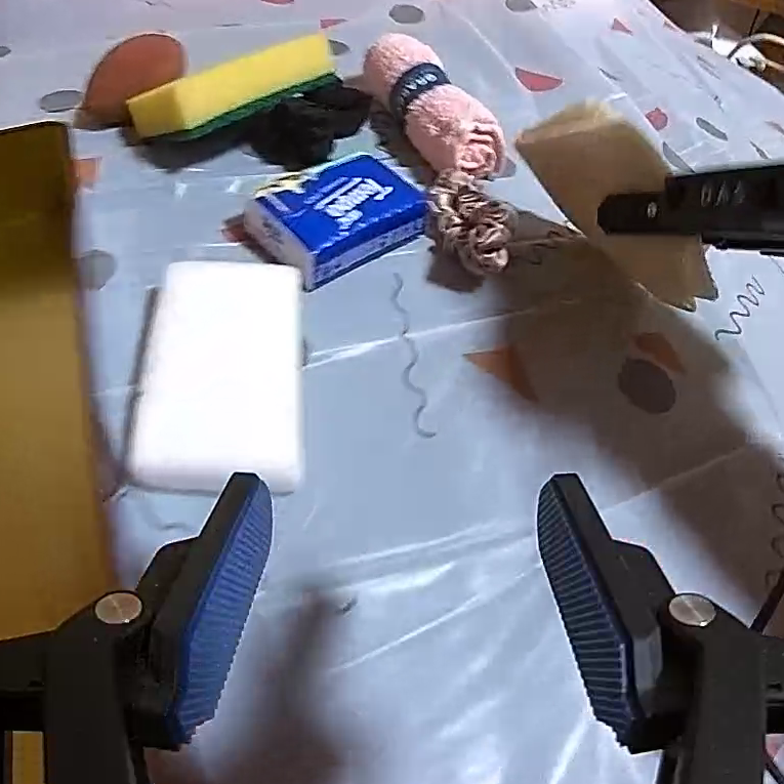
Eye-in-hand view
(1) Actual length of the blue tissue pack at (328, 219), please. Answer in a sentence.
Solution: Measured along its longest side, the blue tissue pack at (328, 219) is about 7.7 cm.
(2) Guess how far the blue tissue pack at (328, 219) is from the lens. Answer in a sentence.
Solution: The scene depth at the blue tissue pack at (328, 219) is 27.7 cm.
(3) How far away from the viewer does the white foam block at (220, 400) sit? Answer in a sentence.
Solution: In camera coordinates, the white foam block at (220, 400) has a depth of 20.8 cm.
